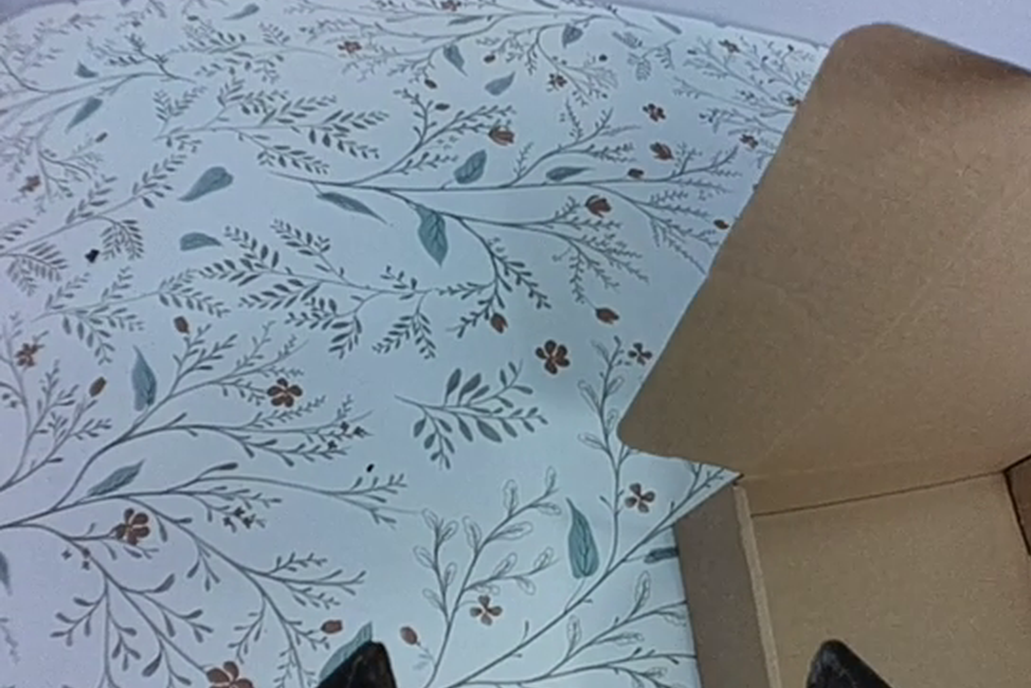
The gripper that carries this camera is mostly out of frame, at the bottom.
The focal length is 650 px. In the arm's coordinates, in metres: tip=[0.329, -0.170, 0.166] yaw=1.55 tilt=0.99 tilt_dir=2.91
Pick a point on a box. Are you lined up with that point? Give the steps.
Box: pixel (954, 281)
Spot straight below the gripper: (472, 681)
Error right in the image ~ 0.104 m
Error up in the image ~ 0.099 m
Image right, in the arm's axes = (cos(yaw), sin(yaw)) = (cos(1.55), sin(1.55)) = (0.021, 1.000)
Image up, in the arm's axes = (-sin(yaw), cos(yaw)) = (-1.000, 0.021)
Move = error right * image right + error up * image up = 0.104 * (0.021, 1.000) + 0.099 * (-1.000, 0.021) = (-0.097, 0.106) m
New position = tip + move = (0.329, -0.170) + (-0.097, 0.106) = (0.232, -0.064) m
Length of the move = sqrt((-0.097)**2 + 0.106**2) = 0.144 m
Lined up (within 0.02 m)? 0.144 >= 0.02, so no
